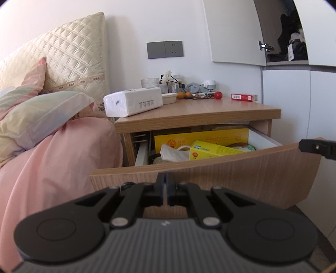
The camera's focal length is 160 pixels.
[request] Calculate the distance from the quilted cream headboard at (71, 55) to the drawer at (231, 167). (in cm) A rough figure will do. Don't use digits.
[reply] sixty-eight centimetres
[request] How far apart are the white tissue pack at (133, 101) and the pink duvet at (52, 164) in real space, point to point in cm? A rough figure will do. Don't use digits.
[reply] twenty-one centimetres
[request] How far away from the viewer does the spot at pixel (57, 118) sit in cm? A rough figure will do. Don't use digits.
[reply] thirty-one centimetres
